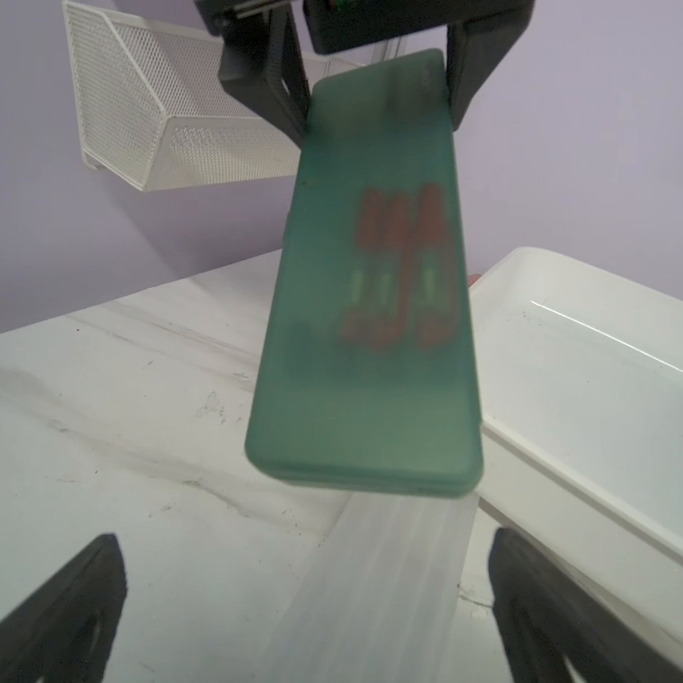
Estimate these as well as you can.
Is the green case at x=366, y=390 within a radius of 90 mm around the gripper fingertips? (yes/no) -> yes
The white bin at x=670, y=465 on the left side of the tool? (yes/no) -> no
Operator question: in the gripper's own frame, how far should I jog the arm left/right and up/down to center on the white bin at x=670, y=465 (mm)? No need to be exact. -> right 309 mm / down 149 mm
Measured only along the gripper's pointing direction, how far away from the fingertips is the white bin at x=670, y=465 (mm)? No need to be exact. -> 182 mm
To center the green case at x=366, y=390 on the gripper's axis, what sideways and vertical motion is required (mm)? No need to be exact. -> right 19 mm / up 20 mm
